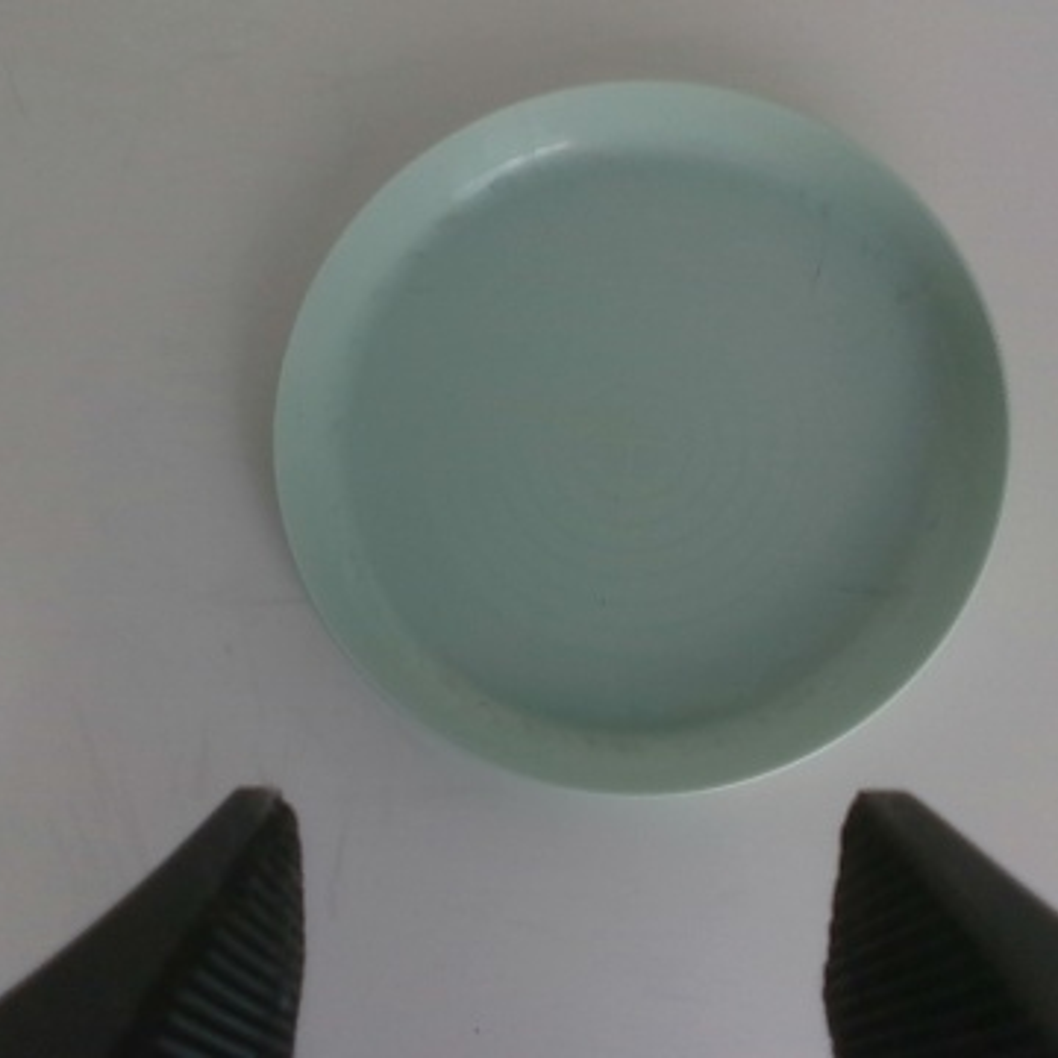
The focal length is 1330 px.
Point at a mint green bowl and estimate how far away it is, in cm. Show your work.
Location: (642, 427)
Edges: (277, 437), (1006, 437)
Apparent size = 1006 − 277 = 729 px
True size ≈ 18.6 cm
Distance from the camera = focal length × true size ÷ apparent size = 1330 × 18.6 ÷ 729 = 33.9 cm
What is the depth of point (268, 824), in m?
0.108
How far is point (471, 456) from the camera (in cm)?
35.6
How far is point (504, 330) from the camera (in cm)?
36.0
